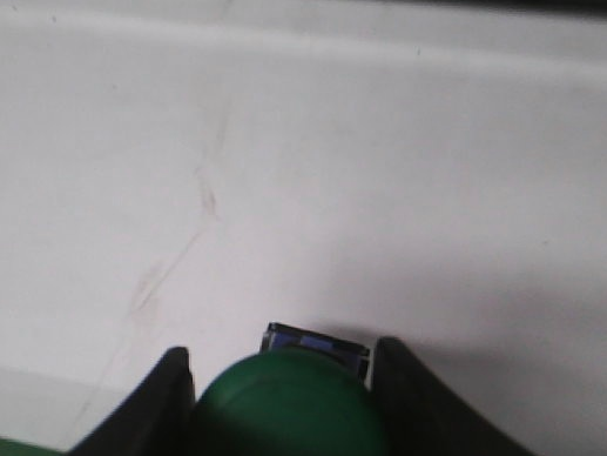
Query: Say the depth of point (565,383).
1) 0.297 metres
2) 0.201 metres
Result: 2)
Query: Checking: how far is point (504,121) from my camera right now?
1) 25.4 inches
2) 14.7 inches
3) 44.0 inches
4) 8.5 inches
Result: 4)
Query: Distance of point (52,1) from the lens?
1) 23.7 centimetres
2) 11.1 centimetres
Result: 1)
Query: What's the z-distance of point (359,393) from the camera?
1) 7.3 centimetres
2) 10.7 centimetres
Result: 2)
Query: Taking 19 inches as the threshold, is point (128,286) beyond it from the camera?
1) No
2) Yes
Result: 1)
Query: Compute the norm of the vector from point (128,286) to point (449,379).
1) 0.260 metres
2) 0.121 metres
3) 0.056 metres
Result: 2)
